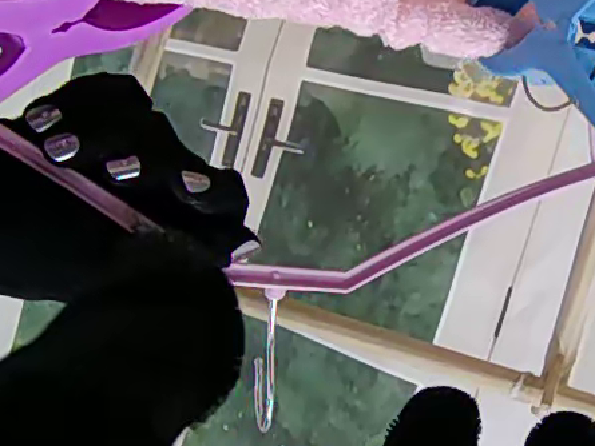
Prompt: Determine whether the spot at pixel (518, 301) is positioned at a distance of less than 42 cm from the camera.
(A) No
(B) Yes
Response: (A)

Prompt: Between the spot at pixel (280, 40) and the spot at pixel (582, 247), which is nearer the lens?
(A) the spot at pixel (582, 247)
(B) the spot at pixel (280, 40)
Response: (A)

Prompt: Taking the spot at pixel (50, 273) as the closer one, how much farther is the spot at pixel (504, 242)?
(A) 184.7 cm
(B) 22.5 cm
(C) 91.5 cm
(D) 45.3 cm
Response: (B)

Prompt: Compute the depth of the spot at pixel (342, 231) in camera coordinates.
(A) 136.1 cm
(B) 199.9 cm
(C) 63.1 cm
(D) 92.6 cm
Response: (C)

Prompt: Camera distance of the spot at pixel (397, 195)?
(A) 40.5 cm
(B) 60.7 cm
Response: (B)

